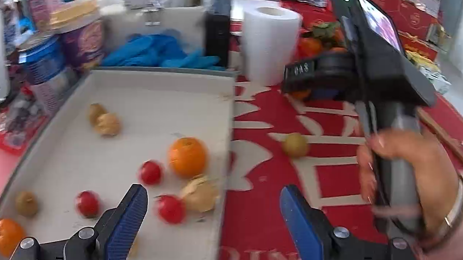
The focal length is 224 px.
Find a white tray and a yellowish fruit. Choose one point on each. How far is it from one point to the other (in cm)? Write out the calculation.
White tray: pixel (160, 99), depth: about 27.5 cm
Yellowish fruit: pixel (295, 144), depth: about 20.7 cm
Gap in the image plane: about 15.5 cm
Depth gap = 27.5 - 20.7 = 6.8 cm
Distance = sqrt(gap in the image plane^2 + depth gap^2) = sqrt(15.5^2 + 6.8^2) = 16.9 cm
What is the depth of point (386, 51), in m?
0.110
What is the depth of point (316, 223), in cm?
7.7
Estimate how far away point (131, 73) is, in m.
0.274
